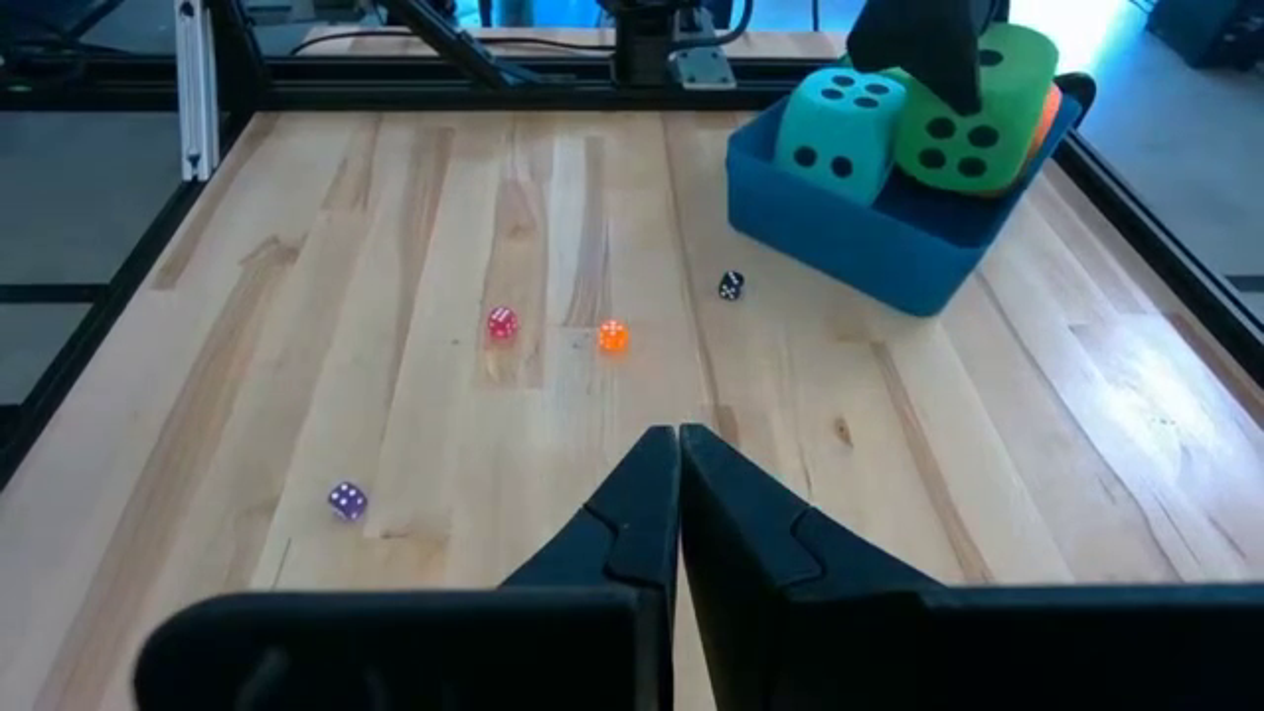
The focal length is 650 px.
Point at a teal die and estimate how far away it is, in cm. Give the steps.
Location: (836, 135)
Edge pixels: (782, 116), (891, 144)
Apparent size = sqrt((891 - 782)^2 + (144 - 116)^2) = 113 px
Actual size ≈ 7.8 cm
Distance = focal length * actual size / apparent size = 650 * 7.8 / 113 = 44.9 cm
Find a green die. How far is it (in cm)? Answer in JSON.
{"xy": [958, 151], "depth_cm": 42.2}
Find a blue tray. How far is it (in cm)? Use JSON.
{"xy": [901, 247], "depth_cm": 40.6}
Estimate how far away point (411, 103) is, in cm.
59.1
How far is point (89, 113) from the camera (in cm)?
57.9
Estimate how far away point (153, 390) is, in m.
0.370
